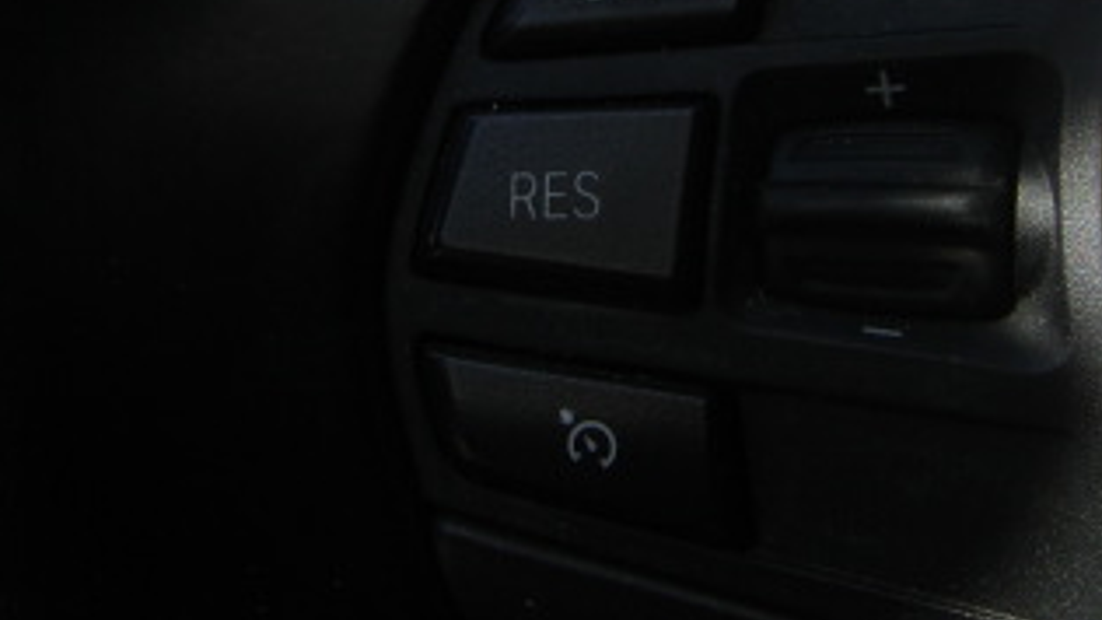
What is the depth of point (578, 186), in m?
0.178
